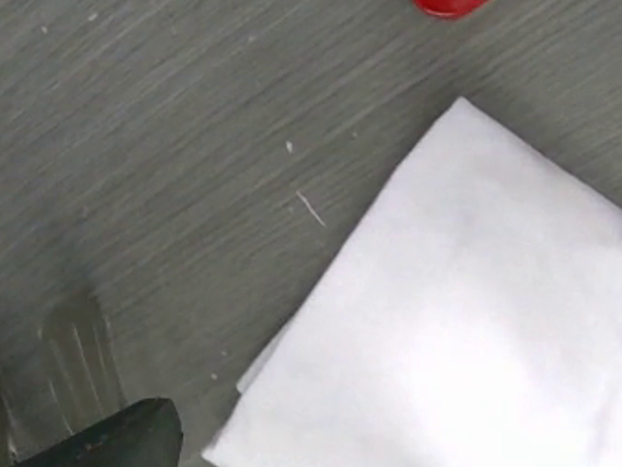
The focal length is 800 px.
[request] Tell me how far into the scene pixel 519,43 sits, measured from the camera. In cm, please. No need to be exact. Digits only.
[reply] 28
[request] For this photo, is pixel 234,319 or pixel 448,119 closer to the camera?
[reply] pixel 448,119
[request] Is the camera more than 14 cm away from pixel 315,195?
[reply] yep
[request] Based on this photo, what's the distance between pixel 278,186 and pixel 519,43? In cm, please. No need to be exact. Digits only.
[reply] 11
[request] Does the gap between the lens and pixel 278,186 exceed 17 cm?
[reply] yep
[request] Check: pixel 65,17 nearer than 20 cm to camera?
[reply] nope
